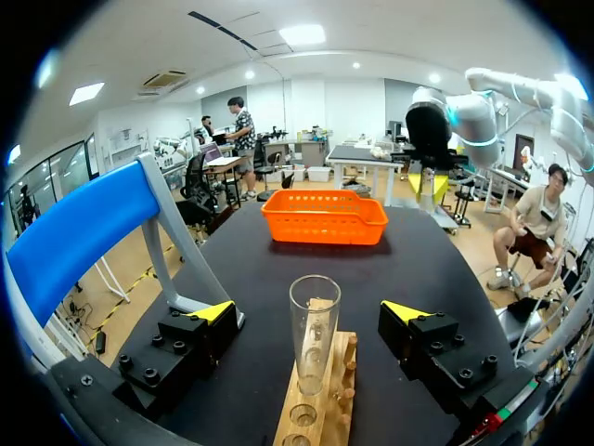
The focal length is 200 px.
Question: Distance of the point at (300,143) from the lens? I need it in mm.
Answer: Approx. 3496 mm.

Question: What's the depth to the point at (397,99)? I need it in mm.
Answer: Approx. 3844 mm.

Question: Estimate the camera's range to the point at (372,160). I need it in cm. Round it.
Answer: Approx. 158 cm.

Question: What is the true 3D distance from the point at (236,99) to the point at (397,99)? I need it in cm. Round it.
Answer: Approx. 405 cm.

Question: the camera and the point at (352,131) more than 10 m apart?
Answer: No.

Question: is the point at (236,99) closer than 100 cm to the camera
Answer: No.

